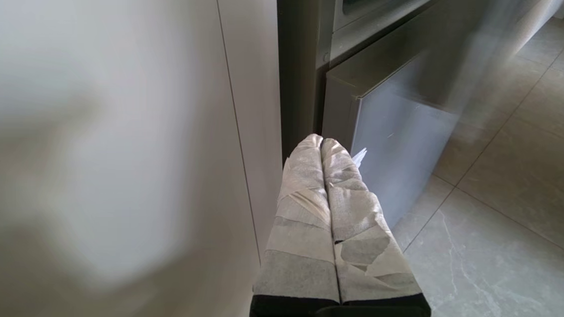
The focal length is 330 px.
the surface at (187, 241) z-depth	41.5cm
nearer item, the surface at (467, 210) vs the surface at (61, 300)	The surface at (61, 300)
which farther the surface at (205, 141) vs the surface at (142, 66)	The surface at (205, 141)
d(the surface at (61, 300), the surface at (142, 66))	23.8cm
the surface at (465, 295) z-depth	100.8cm
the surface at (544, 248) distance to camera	111.3cm
